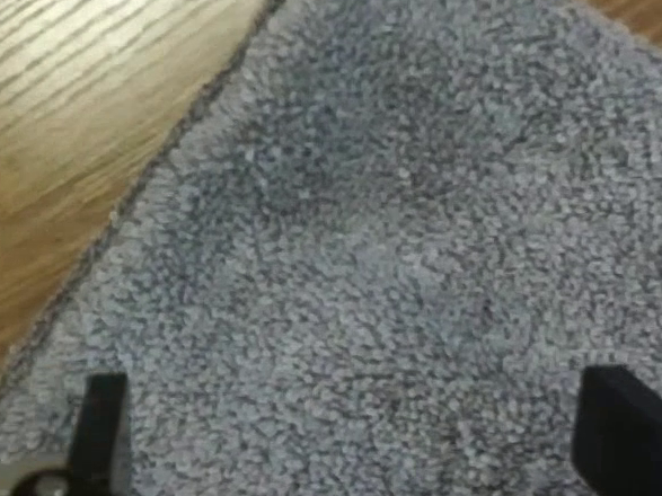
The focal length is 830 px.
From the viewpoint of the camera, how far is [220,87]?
200 millimetres

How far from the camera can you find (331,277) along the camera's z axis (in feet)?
0.67

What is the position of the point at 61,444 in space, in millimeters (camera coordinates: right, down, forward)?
(-64, 47, 188)

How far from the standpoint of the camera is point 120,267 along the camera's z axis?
19.4 centimetres

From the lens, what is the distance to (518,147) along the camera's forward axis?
0.21 metres

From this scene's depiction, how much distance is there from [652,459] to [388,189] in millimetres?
89

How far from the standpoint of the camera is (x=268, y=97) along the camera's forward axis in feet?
0.65

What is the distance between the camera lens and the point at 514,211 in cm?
20.9

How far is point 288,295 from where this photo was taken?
20.2 cm

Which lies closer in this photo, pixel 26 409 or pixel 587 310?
pixel 26 409

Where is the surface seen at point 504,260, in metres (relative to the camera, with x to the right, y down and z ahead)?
(0.042, 0.004, 0.209)

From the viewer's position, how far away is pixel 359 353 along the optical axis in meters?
0.21

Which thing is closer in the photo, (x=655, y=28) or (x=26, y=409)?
(x=26, y=409)

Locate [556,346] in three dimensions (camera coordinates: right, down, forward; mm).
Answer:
(55, 25, 212)

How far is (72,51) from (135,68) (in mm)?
16

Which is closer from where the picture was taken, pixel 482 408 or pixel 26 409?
pixel 26 409

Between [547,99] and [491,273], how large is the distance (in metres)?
0.04

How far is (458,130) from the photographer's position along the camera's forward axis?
0.21 m

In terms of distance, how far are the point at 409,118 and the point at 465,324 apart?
0.05 metres

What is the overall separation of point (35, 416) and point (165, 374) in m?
0.03

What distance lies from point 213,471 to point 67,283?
5.9 cm
